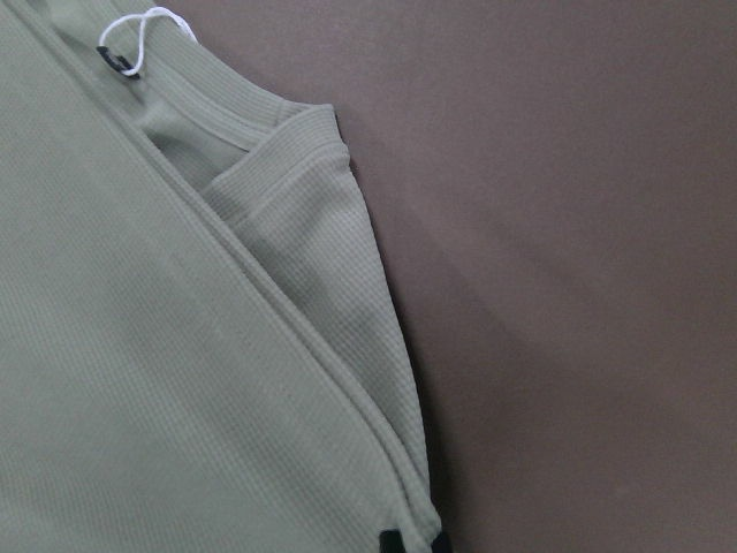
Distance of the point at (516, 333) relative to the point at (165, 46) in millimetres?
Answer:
186 mm
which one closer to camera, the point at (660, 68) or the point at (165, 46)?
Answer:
the point at (660, 68)
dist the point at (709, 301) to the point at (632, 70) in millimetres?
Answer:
85 mm
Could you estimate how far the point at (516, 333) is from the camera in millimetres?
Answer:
191 mm
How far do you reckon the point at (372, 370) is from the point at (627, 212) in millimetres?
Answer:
105 mm
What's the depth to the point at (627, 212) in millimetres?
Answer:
186 mm
